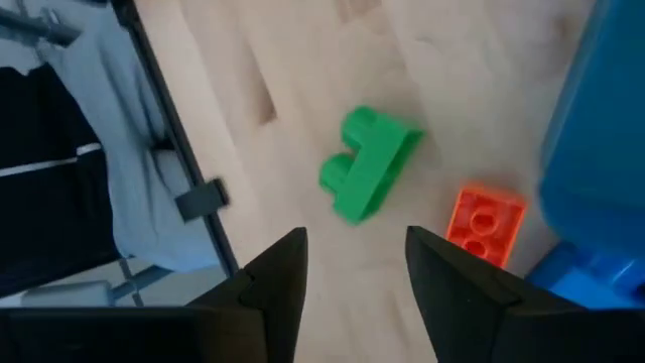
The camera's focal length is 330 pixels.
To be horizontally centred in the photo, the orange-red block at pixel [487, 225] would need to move left.
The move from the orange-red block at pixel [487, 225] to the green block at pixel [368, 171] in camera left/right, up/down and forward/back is 6.0 centimeters left, 2.8 centimeters up and 1.1 centimeters forward.
